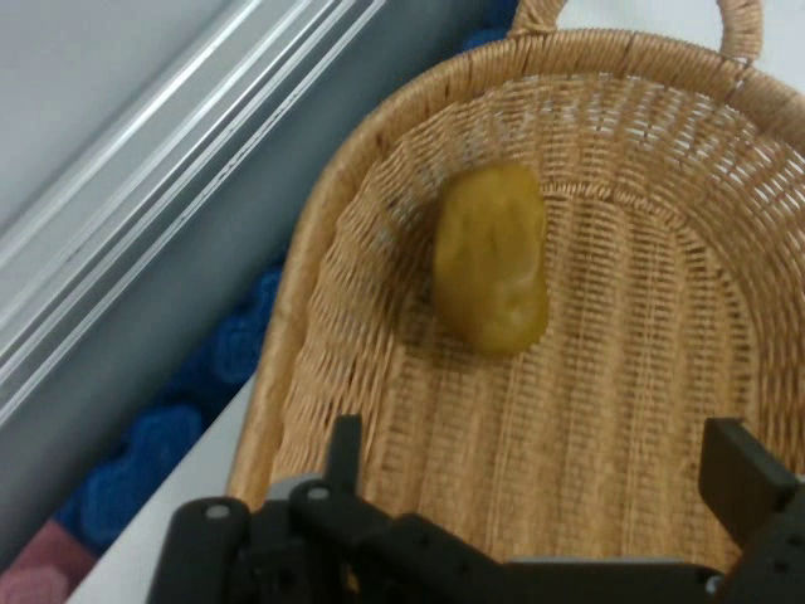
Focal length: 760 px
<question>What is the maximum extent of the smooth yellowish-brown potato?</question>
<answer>9.1 centimetres</answer>
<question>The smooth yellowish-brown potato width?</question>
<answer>5.0 centimetres</answer>
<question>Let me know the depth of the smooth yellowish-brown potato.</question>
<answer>33.6 centimetres</answer>
